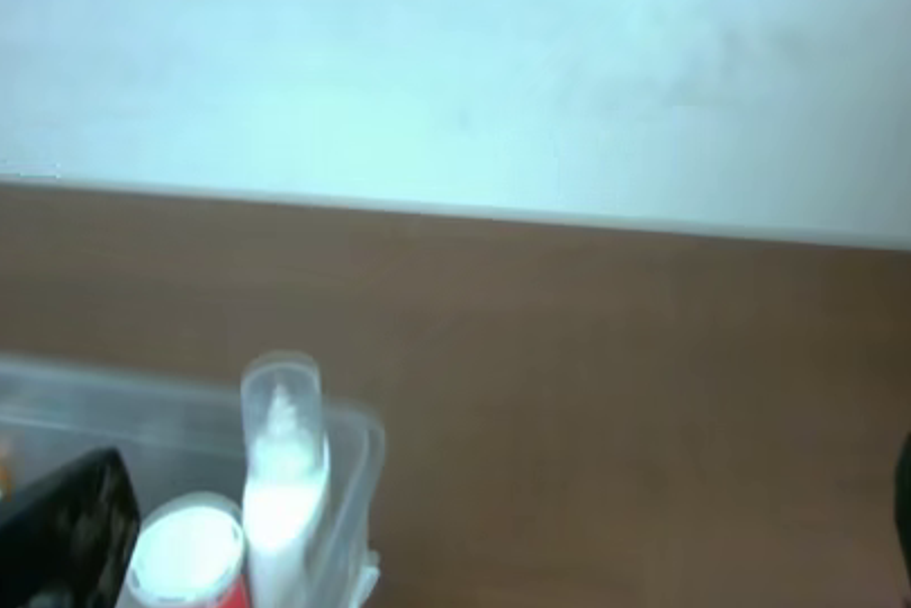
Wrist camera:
How far are you from the translucent white bottle at (284, 492)? Measure from the fingertips. Answer in m. Answer in a sentence.
That's about 0.198m.

